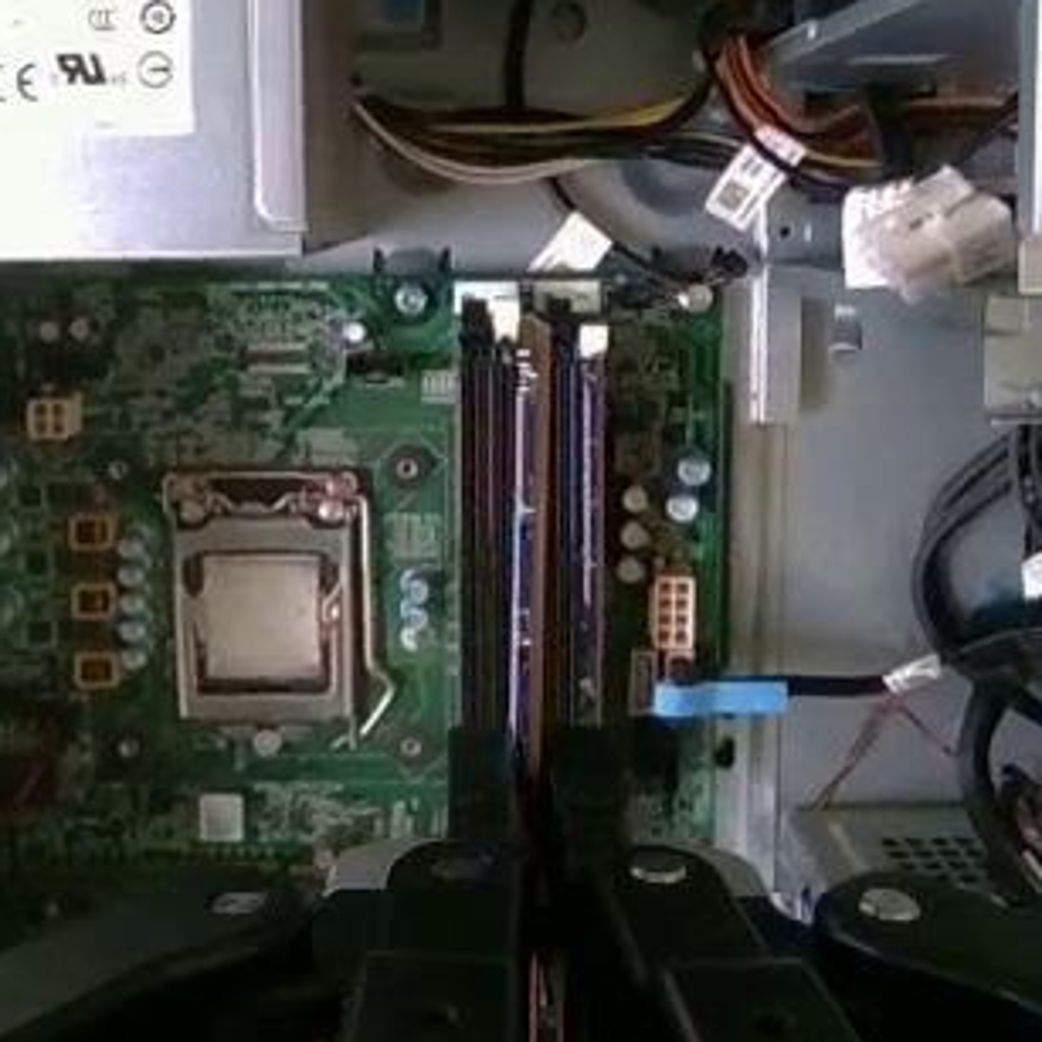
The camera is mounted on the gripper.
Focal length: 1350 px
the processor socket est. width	0.050 meters
